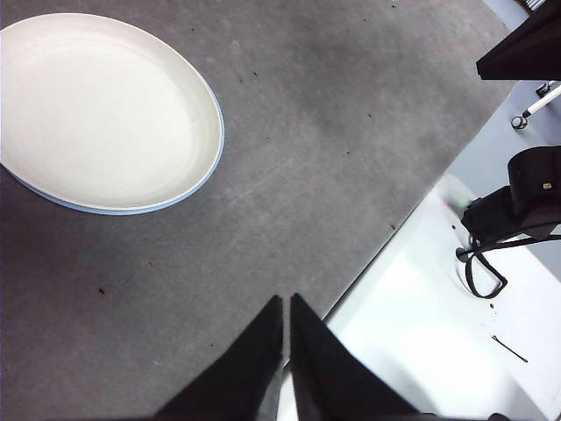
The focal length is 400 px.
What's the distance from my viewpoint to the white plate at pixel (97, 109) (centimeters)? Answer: 37.0 cm
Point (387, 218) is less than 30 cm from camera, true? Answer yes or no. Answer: no
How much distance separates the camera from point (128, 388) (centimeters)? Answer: 29.9 cm
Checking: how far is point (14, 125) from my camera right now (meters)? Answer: 0.331 m
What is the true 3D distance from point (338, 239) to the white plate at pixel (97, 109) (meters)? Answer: 0.272 m
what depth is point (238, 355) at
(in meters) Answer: 0.086 m
